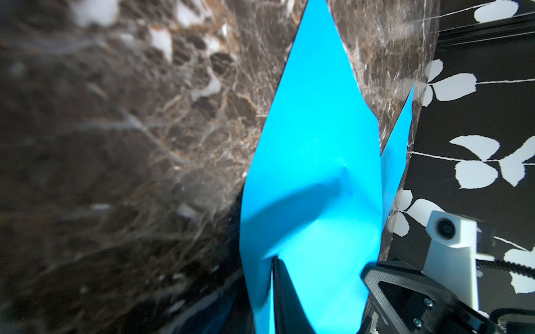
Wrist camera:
how far left or right do the fingers have to go to be in line with the sheet at [313, 144]
I need it in cm.
Answer: Right 2.9 centimetres
How much more must the gripper move forward for its fingers to be level with the sheet at [313, 144] in cm?
Answer: 3.7 centimetres
